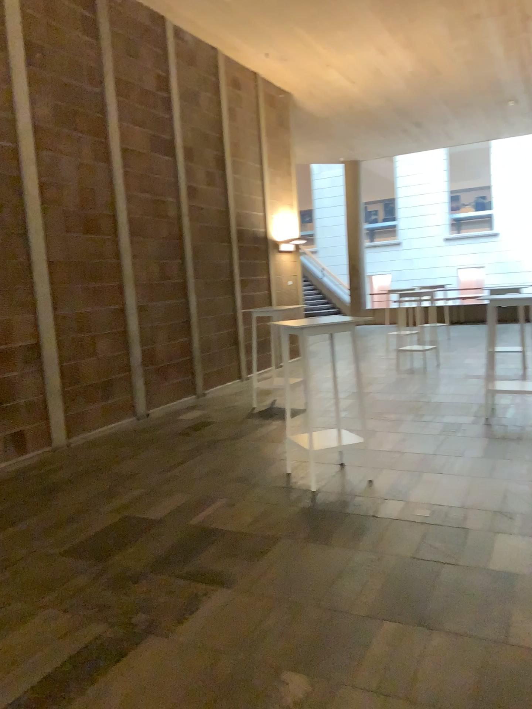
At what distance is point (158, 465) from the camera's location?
16.1 ft

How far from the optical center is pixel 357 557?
3.11 meters

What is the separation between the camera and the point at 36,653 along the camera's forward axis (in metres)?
2.44

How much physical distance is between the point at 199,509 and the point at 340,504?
0.93m

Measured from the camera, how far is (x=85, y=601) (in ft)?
9.30

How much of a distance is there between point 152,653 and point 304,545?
3.65 ft

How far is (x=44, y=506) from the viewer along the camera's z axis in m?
4.09

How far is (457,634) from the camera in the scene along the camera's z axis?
2393 mm

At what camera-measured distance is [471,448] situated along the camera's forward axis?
4648 millimetres

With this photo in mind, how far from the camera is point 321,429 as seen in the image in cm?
462

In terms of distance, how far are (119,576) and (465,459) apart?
2674 millimetres

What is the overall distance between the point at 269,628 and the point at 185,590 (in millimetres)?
553

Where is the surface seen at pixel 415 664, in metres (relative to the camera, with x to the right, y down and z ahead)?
(0.56, 1.18, 2.23)

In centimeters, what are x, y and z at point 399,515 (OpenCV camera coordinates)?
(80, 99, 359)

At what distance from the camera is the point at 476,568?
2.91m

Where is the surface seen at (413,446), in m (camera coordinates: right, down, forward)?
(1.19, 0.76, 4.79)
